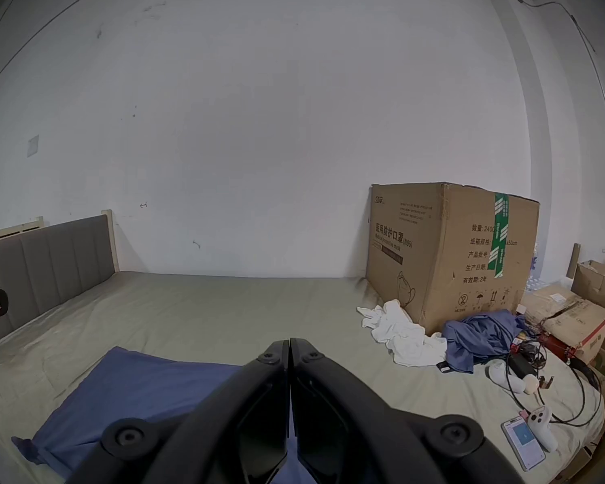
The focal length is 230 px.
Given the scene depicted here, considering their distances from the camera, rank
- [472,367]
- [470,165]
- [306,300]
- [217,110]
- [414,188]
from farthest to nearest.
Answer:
[470,165], [217,110], [306,300], [414,188], [472,367]

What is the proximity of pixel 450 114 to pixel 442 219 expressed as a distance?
977mm

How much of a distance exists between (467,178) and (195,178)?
5.080 feet

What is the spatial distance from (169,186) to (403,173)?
4.103ft

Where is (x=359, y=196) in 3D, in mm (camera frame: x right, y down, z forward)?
(290, -229, 1138)

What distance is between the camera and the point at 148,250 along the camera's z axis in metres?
1.133

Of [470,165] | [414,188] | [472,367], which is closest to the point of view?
[472,367]

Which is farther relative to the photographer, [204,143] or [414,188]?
[204,143]

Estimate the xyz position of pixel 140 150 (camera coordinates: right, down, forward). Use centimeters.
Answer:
(-90.5, -51.5, 101.2)

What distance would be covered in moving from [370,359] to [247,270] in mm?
803

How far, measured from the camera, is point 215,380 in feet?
1.510

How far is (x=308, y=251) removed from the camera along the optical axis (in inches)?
46.60

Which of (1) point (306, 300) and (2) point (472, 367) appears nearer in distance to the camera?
(2) point (472, 367)

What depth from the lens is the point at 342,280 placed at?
1148mm

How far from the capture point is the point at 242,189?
3.607 ft

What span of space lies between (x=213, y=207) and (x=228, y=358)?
788mm

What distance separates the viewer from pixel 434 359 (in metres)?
0.512

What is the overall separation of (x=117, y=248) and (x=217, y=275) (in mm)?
698

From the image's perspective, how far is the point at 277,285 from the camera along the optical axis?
106.5 centimetres

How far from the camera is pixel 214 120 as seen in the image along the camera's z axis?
3.324 ft

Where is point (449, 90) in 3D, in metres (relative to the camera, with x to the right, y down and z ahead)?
(0.895, -0.907, 1.006)

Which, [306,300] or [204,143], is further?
[204,143]

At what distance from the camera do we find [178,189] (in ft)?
3.534
